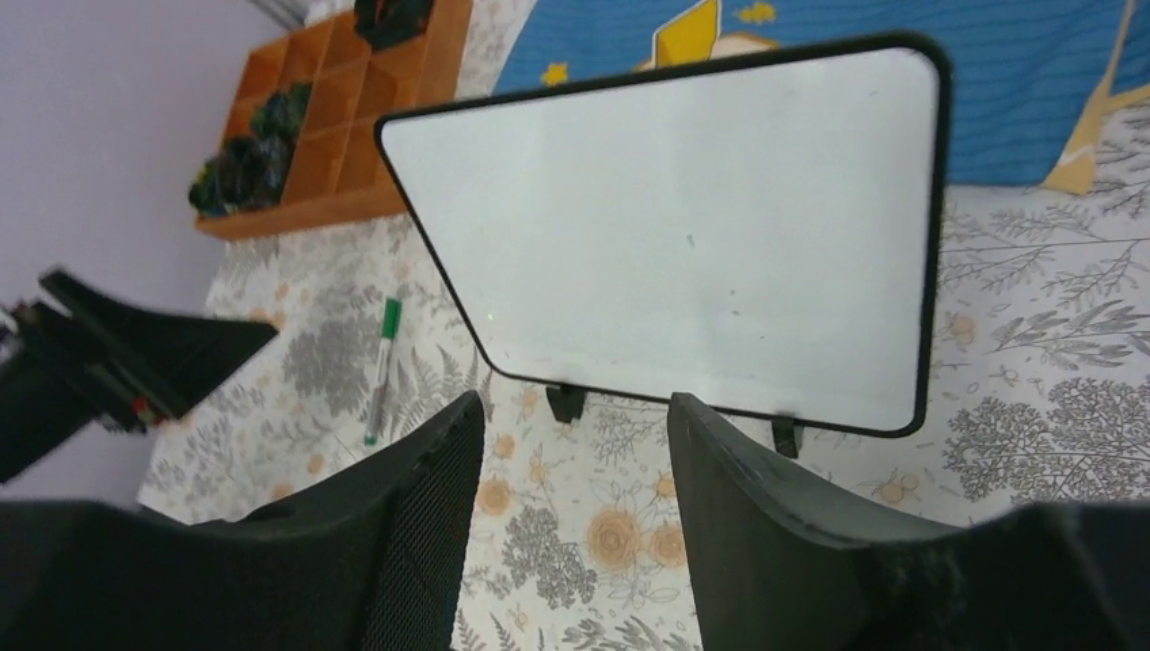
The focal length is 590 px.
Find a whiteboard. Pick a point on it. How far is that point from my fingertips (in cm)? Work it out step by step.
Where the fingertips would meet: pixel (577, 404), depth ≈ 14.9 cm
Whiteboard: pixel (677, 217), depth ≈ 29.2 cm
Ahead = object depth - fingertip depth = 29.2 - 14.9 = 14.3 cm
Right of the fingertips ≈ 4.9 cm
Down from the fingertips ≈ -7.5 cm
Straight-line distance = sqrt(ahead^2 + right^2 + down^2) = sqrt(14.3^2 + 4.9^2 + (-7.5)^2) = 16.9 cm
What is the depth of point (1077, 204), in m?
0.33
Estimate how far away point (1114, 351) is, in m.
0.30
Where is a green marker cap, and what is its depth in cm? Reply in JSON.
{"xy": [393, 308], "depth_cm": 56.2}
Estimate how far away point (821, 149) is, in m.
0.24
